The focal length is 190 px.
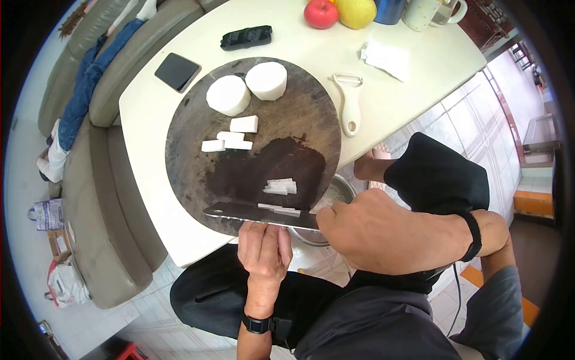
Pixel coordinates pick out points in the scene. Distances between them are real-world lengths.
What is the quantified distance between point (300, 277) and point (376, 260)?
0.387 metres

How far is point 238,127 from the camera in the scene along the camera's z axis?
261 mm

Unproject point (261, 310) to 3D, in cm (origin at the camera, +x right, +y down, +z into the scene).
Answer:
(-4.3, 20.7, 26.6)

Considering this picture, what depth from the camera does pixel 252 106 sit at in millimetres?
269

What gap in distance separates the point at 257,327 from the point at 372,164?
49.6 cm

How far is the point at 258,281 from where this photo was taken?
0.266 metres

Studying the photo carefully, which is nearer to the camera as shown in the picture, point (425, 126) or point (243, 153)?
point (243, 153)

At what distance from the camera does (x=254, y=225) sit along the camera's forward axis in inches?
9.35

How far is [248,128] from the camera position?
0.258 meters

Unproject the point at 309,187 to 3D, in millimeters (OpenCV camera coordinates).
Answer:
(33, -4, 263)

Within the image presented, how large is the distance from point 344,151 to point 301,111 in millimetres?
97

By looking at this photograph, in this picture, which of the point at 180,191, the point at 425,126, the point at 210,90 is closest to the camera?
the point at 210,90

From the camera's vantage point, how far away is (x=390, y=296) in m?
0.278

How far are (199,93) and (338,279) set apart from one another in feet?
1.791

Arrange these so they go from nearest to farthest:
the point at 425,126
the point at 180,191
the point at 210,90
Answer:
1. the point at 210,90
2. the point at 180,191
3. the point at 425,126

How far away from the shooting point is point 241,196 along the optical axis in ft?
0.913

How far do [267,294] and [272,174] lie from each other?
0.644 ft

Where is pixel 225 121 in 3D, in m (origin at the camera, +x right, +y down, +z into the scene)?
(-0.099, -0.111, 0.277)

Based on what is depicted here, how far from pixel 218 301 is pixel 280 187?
245mm

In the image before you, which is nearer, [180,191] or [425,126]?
[180,191]

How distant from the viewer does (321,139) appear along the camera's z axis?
260 millimetres

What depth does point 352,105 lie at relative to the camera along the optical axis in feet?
0.889
